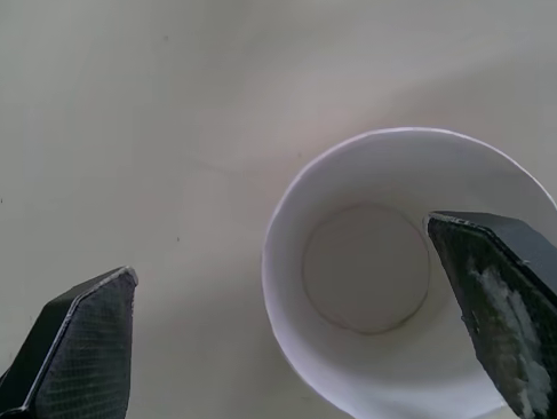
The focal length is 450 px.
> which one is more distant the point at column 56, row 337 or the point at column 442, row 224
the point at column 442, row 224
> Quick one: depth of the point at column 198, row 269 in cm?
around 18.0cm
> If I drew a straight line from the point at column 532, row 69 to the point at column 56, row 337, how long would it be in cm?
around 19.7cm
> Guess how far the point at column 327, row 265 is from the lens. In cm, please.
around 18.4cm
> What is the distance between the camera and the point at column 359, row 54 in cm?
around 19.2cm
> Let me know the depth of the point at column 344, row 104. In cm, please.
around 18.9cm
